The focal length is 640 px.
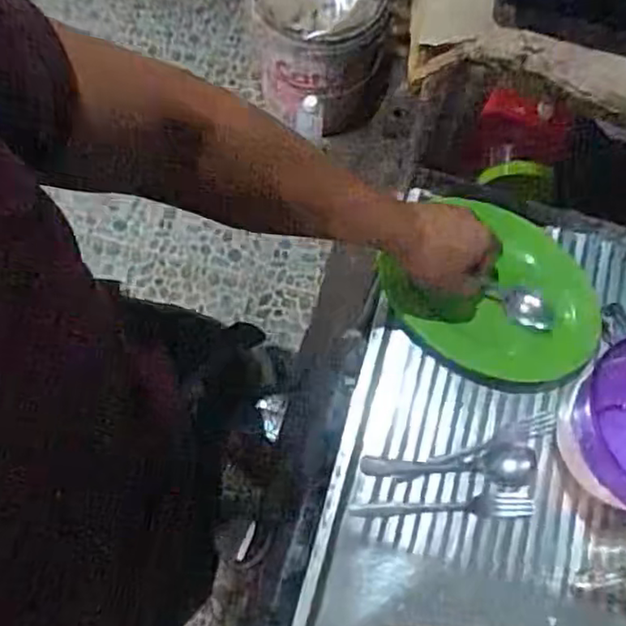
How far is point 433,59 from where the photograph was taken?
586 millimetres

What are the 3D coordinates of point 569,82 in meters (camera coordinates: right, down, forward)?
(0.223, -0.201, 0.556)

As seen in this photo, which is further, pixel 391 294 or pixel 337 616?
pixel 391 294

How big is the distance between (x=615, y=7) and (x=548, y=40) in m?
0.078

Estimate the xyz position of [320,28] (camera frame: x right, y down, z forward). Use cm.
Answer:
(1.7, -64.4, 144.8)

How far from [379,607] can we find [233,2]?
1.635 meters

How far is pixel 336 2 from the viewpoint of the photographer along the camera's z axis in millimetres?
1404

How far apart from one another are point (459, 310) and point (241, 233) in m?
0.943

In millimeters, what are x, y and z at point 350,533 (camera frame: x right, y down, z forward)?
(36, 212, 616)

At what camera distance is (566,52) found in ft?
1.826

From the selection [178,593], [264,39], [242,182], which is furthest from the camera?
[264,39]

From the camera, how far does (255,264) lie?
5.059 ft

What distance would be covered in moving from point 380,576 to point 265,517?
789mm

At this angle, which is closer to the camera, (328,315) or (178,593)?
(178,593)

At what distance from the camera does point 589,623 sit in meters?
0.591

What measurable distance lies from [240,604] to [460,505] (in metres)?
0.785

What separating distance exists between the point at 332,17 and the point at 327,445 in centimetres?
94.8

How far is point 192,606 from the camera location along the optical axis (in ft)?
4.116

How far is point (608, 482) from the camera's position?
598mm

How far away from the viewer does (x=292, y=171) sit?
46.3 cm

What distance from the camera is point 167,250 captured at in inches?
60.90

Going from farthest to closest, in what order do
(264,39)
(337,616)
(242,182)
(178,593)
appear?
(264,39) > (178,593) > (337,616) > (242,182)

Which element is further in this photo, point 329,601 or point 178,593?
point 178,593
